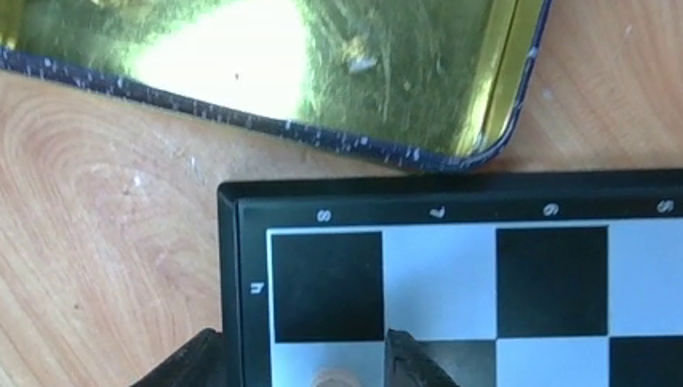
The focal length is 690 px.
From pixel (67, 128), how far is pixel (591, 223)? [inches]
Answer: 6.2 in.
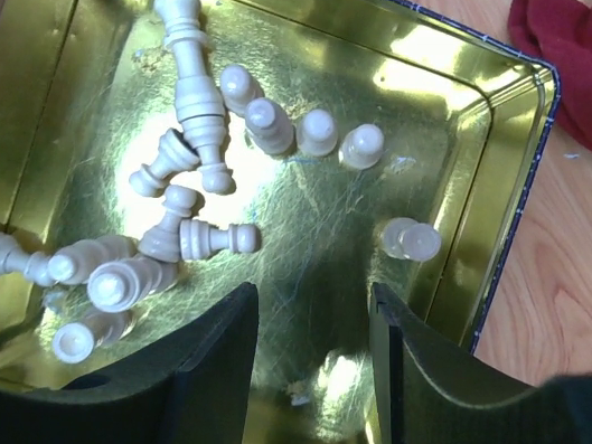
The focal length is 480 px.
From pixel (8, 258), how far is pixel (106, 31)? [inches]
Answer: 3.7 in.
